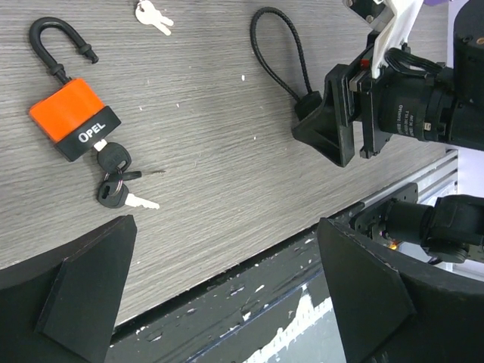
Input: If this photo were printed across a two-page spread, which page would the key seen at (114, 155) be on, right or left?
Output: Left
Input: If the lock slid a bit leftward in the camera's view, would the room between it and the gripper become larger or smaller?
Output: Larger
